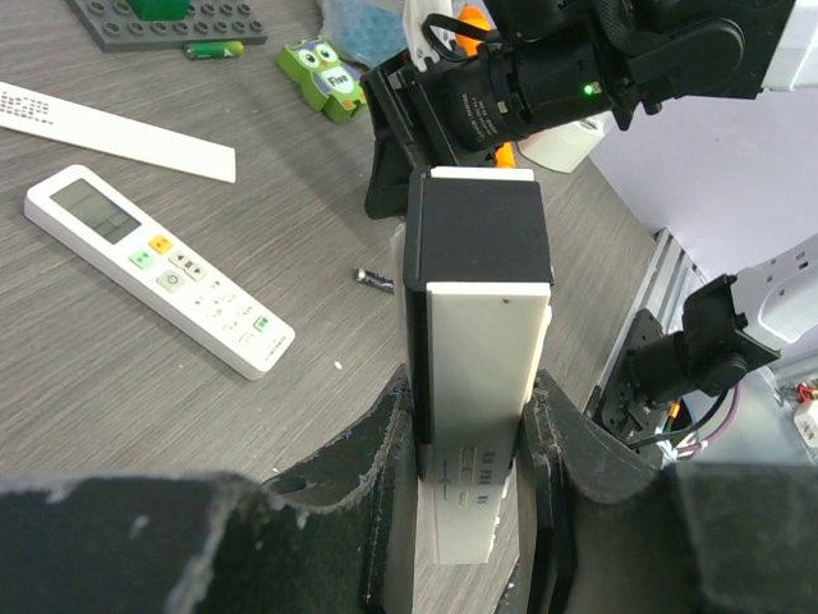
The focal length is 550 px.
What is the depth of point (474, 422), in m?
0.109
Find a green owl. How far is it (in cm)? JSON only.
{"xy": [327, 79], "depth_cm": 45.6}
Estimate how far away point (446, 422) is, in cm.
10.9
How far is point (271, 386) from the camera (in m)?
0.335
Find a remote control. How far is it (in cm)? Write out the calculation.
Position in the image: (76, 205)
Edges: (137, 297), (180, 239)
Apparent size = √((180 - 137)² + (297 - 239)²) = 72 px
True size ≈ 3.9 cm
Depth = focal length · true size / apparent size = 550 · 3.9 / 72 = 29.8 cm
